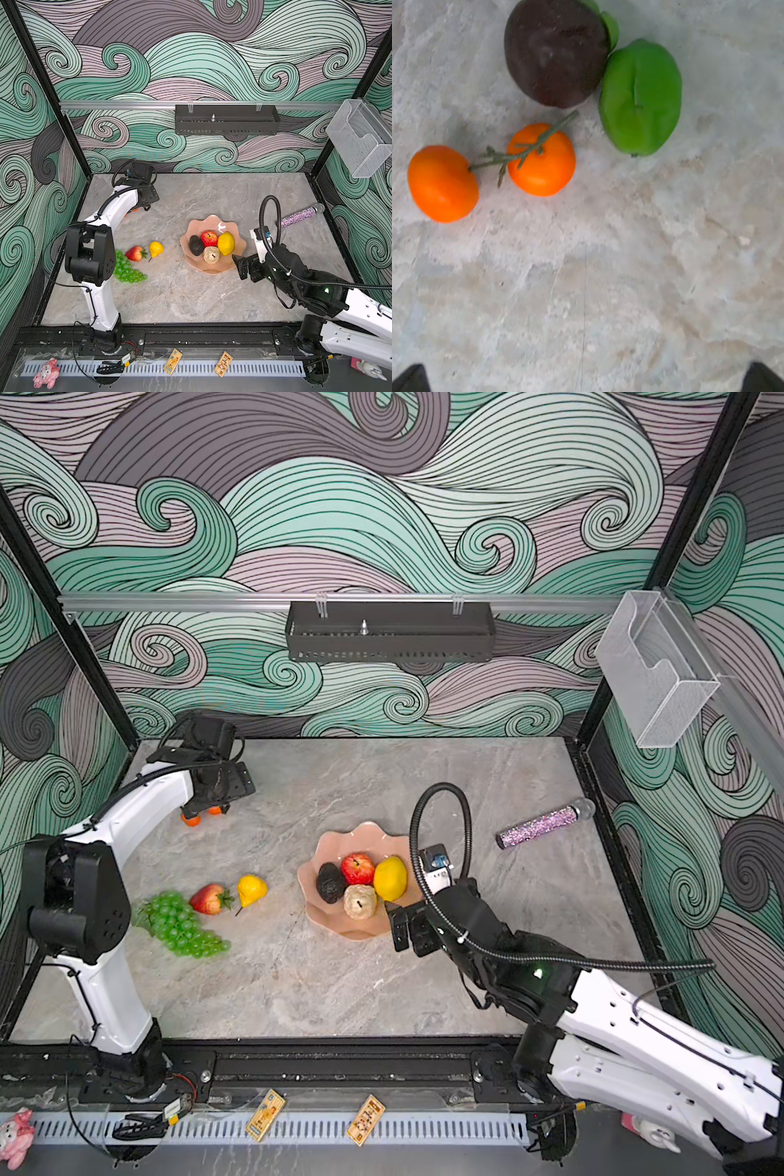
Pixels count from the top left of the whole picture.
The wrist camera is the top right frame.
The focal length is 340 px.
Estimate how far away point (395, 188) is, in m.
0.222
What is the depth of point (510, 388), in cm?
21.3
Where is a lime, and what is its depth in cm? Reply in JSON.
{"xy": [641, 97], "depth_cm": 19.0}
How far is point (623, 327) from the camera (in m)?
0.220
